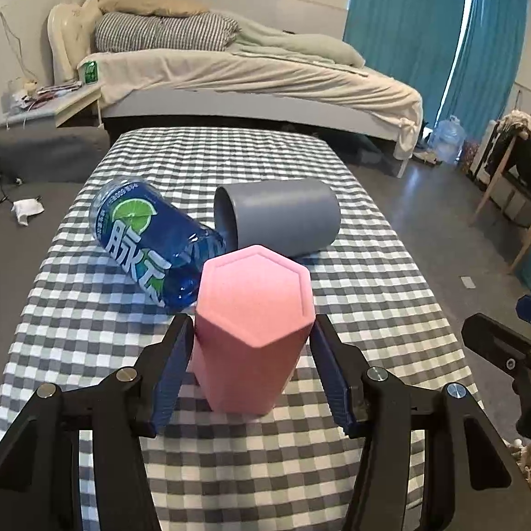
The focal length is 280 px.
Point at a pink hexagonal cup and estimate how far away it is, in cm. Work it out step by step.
Pixel: (254, 314)
Edge pixels: (195, 325), (308, 333)
Span in pixels = √((308 - 195)² + (333 - 325)²) = 113 px
Actual span ≈ 4.5 cm
Distance from the camera = focal length × actual span / span in pixels = 280 × 4.5 / 113 = 11.2 cm
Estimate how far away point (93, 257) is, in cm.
23.2
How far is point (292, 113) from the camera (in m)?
1.34
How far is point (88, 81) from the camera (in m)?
1.01
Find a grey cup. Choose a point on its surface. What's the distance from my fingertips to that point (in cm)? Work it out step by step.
Where the fingertips would meet: at (249, 322), depth ≈ 13.1 cm
Grey cup: at (292, 217), depth ≈ 22.4 cm
Forward = object depth - fingertip depth = 22.4 - 13.1 = 9.3 cm
Right of the fingertips ≈ 3.4 cm
Down from the fingertips ≈ -6.0 cm
Straight-line distance = √(forward² + right² + down²) = √(9.3² + 3.4² + (-6.0)²) = 11.6 cm
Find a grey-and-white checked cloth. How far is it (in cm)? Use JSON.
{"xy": [282, 469], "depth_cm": 13.1}
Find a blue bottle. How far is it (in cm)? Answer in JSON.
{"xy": [163, 248], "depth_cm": 17.4}
